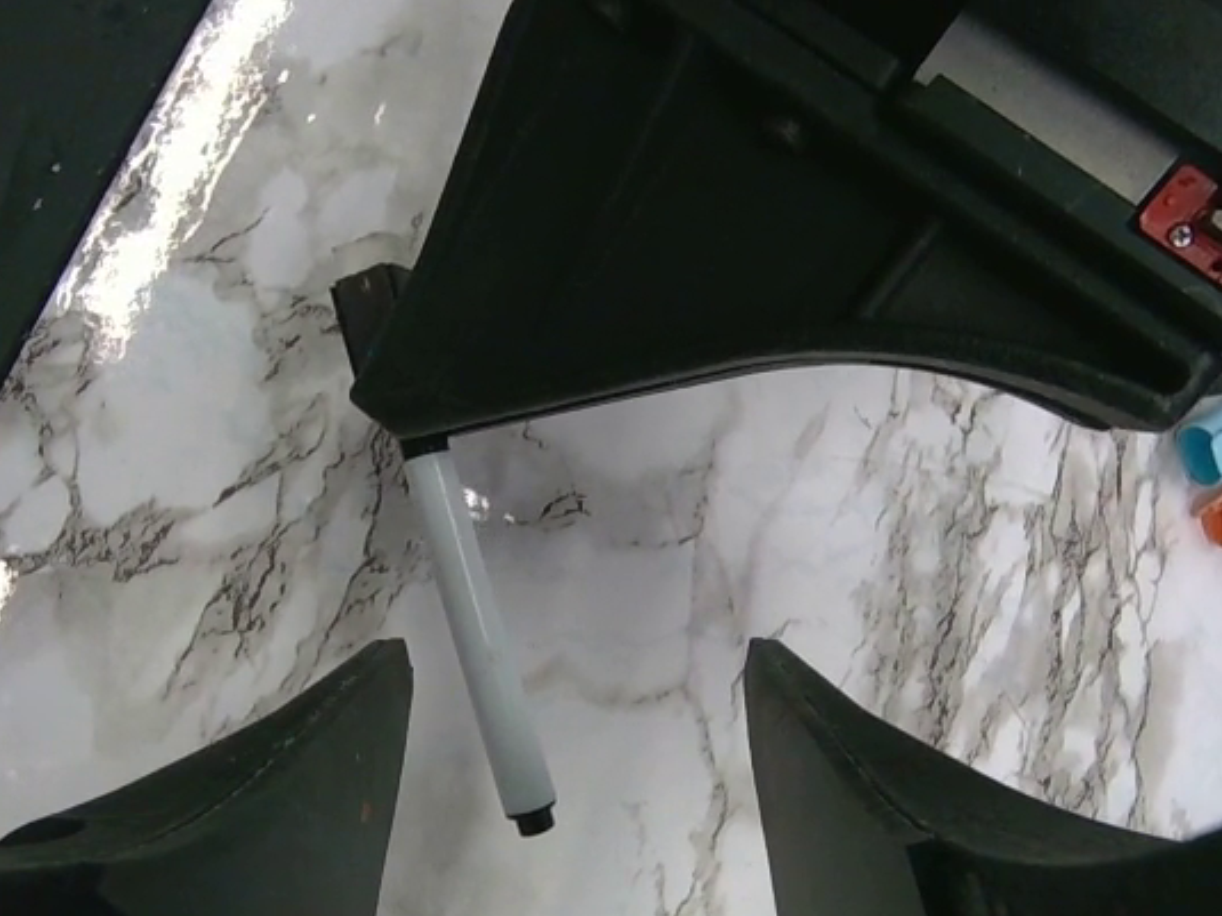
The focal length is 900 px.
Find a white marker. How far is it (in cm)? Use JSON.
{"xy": [480, 640], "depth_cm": 16.1}
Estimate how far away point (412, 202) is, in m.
0.217
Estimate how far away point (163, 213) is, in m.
0.197
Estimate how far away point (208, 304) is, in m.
0.200
